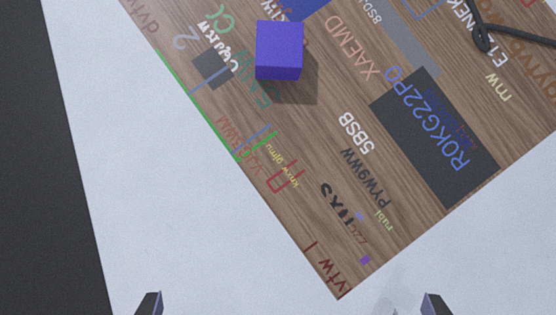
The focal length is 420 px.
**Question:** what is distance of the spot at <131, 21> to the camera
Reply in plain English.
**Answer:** Along the camera's viewing axis, the spot at <131, 21> is 419 mm out.

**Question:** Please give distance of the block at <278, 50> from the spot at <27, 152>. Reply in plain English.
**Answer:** The Euclidean distance from the block at <278, 50> to the spot at <27, 152> measures 1023 mm.

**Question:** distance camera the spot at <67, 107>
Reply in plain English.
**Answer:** Relative to the camera, the spot at <67, 107> sits at a depth of 409 mm.

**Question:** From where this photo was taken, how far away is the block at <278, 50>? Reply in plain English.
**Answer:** Along the camera's viewing axis, the block at <278, 50> is 380 mm out.

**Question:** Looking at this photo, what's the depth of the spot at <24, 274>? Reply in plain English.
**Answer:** Seen from the camera, the spot at <24, 274> lies at a depth of 1113 mm.

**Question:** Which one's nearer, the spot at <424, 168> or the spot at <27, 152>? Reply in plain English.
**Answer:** Between the spot at <424, 168> and the spot at <27, 152>, the one more in the foreground is the spot at <424, 168>.

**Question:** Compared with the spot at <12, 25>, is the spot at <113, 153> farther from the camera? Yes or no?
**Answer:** no

